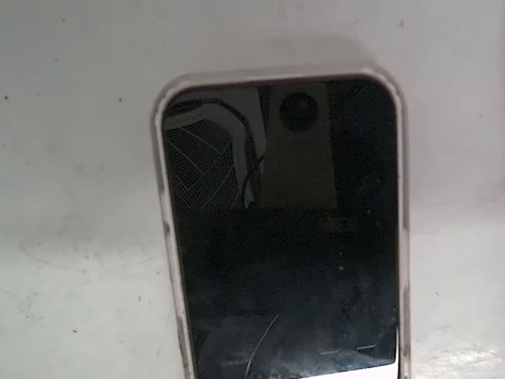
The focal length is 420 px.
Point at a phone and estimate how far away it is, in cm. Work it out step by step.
Pixel: (281, 148)
Opposite edges: (176, 307), (405, 293)
Size in the image = √((405 - 176)² + (307 - 293)²) = 229 px
Physical size ≈ 7.6 cm
Distance = focal length × physical size / size in the image = 420 × 7.6 / 229 = 13.9 cm
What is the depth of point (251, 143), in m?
0.126
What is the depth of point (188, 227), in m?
0.132
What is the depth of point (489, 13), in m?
0.120
